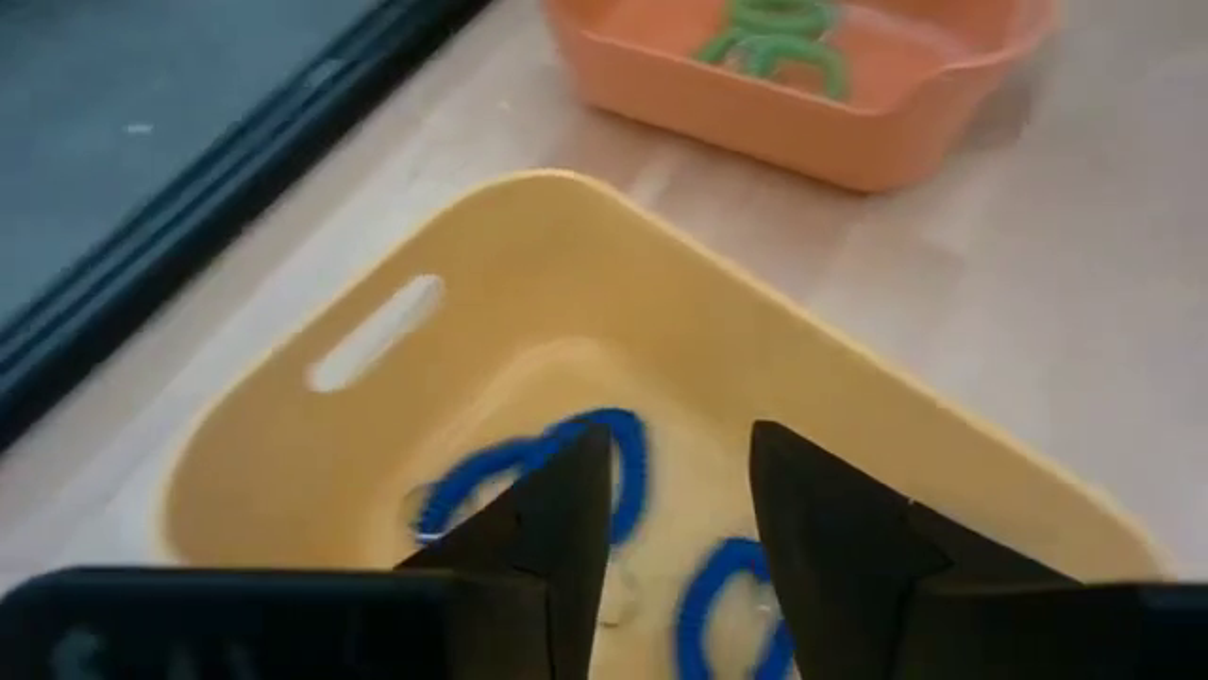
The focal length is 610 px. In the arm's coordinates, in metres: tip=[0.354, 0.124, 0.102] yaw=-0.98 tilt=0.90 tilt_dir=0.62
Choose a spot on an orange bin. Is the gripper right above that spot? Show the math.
Orange bin: pixel (929, 50)
Going straight down, the gripper lands at: (653, 575)
Gap right in the image ≈ 0.147 m
Gap up in the image ≈ 0.244 m
Image right, in the arm's axes = (cos(yaw), sin(yaw)) = (cos(-0.98), sin(-0.98)) = (0.557, -0.830)
Image up, in the arm's axes = (-sin(yaw), cos(yaw)) = (0.830, 0.557)
Move = gap right × image right + gap up × image up = 0.147 × (0.557, -0.830) + 0.244 × (0.830, 0.557) = (0.284, 0.014) m
Goal = tip + move = (0.354, 0.124) + (0.284, 0.014) = (0.638, 0.138) m
Length of the move = √(0.284² + 0.014²) = 0.284 m
Lined up (within 0.02 m)? 0.284 ≥ 0.02, so no
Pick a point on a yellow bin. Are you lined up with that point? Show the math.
Yellow bin: pixel (548, 310)
Going straight down, the gripper lands at: (653, 575)
Gap right in the image ≈ -0.036 m
Gap up in the image ≈ 0.089 m
Image right, in the arm's axes = (cos(yaw), sin(yaw)) = (cos(-0.98), sin(-0.98)) = (0.557, -0.830)
Image up, in the arm's axes = (-sin(yaw), cos(yaw)) = (0.830, 0.557)
Move = gap right × image right + gap up × image up = -0.036 × (0.557, -0.830) + 0.089 × (0.830, 0.557) = (0.054, 0.079) m
Goal = tip + move = (0.354, 0.124) + (0.054, 0.079) = (0.408, 0.203) m
Length of the move = √(0.054² + 0.079²) = 0.096 m
Lined up (within 0.02 m)? 0.096 ≥ 0.02, so no
